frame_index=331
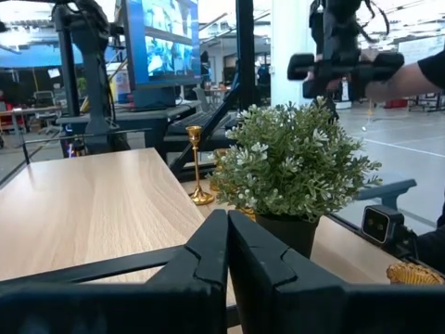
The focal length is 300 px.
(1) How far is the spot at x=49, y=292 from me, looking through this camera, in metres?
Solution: 0.034
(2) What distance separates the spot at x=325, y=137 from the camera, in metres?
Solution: 0.321
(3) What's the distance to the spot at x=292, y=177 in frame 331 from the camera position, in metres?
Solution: 0.327
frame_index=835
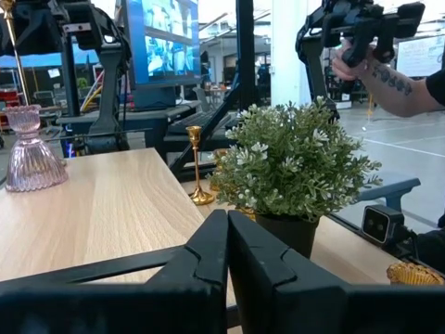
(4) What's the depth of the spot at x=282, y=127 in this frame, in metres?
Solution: 0.321
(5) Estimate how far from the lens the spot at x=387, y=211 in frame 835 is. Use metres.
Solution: 0.388
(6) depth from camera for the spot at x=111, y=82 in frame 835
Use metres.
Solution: 0.689
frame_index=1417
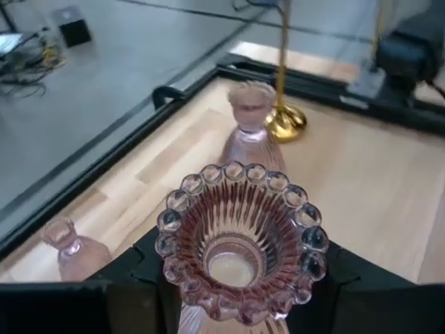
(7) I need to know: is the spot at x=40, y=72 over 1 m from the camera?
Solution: yes
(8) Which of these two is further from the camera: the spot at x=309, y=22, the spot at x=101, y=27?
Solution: spot at x=101, y=27
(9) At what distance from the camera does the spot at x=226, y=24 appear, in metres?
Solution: 3.129
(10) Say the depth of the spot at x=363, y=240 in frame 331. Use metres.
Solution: 0.405
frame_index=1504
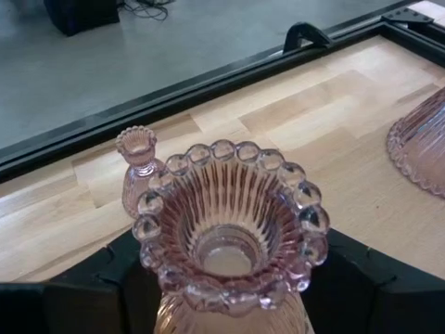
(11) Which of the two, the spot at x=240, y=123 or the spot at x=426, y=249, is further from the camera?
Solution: spot at x=240, y=123
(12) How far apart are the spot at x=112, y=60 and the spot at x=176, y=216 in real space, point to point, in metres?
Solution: 2.353
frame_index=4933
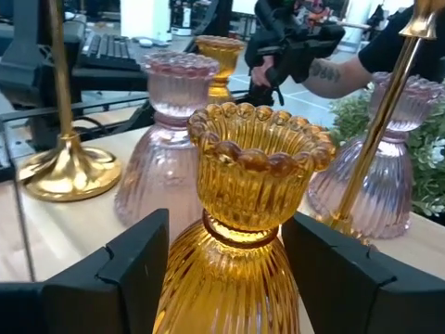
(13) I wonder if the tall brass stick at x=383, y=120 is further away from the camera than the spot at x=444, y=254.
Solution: no
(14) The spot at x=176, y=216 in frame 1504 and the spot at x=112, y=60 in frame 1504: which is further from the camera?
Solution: spot at x=112, y=60 in frame 1504
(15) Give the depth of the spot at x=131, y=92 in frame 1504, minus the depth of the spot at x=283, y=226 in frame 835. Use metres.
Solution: 1.566
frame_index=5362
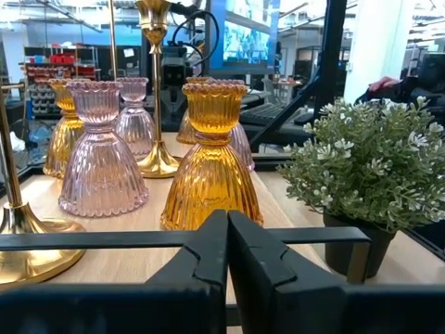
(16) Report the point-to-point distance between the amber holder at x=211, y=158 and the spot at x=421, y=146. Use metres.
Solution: 0.220
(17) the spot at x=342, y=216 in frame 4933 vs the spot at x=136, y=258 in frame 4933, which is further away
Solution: spot at x=342, y=216 in frame 4933
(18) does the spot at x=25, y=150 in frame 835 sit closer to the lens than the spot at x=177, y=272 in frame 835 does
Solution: no
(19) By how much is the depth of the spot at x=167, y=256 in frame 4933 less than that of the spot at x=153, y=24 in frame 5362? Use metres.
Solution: 0.182
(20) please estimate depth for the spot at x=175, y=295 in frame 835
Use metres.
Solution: 0.035
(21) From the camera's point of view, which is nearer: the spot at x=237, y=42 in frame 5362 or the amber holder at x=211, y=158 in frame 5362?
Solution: amber holder at x=211, y=158 in frame 5362
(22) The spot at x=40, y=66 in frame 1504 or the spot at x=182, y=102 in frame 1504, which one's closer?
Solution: spot at x=182, y=102 in frame 1504
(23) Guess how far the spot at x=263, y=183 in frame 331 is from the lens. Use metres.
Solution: 0.328
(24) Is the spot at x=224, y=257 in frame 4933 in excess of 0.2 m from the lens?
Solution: no
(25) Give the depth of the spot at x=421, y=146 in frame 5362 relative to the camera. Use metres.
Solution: 0.296
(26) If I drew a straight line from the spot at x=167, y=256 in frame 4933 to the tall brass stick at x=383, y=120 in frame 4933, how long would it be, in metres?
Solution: 0.096
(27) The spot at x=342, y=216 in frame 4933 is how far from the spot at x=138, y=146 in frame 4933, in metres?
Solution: 0.116
